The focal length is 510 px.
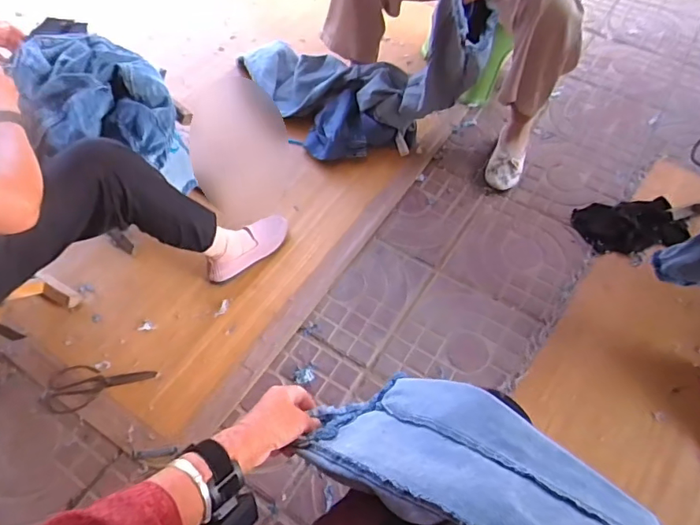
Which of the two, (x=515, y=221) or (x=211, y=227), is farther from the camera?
(x=515, y=221)

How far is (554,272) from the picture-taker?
115.0cm

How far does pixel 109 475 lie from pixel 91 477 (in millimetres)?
31

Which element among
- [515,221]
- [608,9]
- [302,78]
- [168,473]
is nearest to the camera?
[168,473]

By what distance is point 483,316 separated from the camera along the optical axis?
1.093 meters

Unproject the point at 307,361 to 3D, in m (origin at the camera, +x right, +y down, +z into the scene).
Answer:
(-0.088, 0.204, 1.045)

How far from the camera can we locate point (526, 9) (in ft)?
3.366

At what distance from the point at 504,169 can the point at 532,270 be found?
0.914 ft

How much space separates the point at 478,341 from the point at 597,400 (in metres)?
0.251

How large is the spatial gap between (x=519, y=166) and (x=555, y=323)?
0.429 metres

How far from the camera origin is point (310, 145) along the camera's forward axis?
4.471 ft

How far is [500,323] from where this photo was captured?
42.56 inches

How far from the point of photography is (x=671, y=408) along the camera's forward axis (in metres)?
0.958

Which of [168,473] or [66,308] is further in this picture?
[66,308]

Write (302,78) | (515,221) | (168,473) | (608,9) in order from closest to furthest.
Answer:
(168,473), (515,221), (302,78), (608,9)

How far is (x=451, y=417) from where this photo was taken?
0.530 meters

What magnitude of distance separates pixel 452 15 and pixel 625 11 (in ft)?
3.177

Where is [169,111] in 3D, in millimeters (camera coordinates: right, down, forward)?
(-347, -290, 982)

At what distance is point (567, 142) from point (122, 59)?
3.528 feet

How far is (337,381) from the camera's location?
1.029 m

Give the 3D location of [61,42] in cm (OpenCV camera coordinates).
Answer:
(-55.5, -42.3, 98.6)

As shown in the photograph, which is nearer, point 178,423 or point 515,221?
point 178,423

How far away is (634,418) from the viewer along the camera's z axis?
972mm
